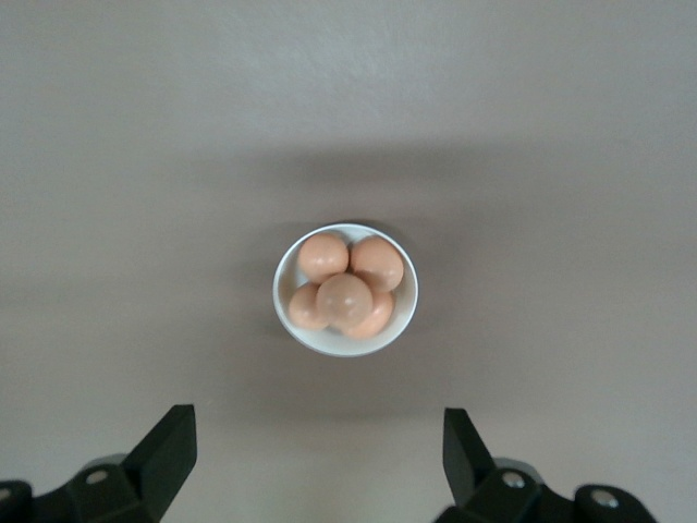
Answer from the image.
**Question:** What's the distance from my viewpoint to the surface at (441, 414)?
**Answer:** 45.6 cm

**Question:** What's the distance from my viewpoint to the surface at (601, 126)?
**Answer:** 35.3 cm

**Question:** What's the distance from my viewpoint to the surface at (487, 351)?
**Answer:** 42.8 cm

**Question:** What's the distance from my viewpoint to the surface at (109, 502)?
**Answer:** 9.6 cm

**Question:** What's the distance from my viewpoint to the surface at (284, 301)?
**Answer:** 36.2 cm

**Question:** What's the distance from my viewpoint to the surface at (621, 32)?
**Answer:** 32.8 cm

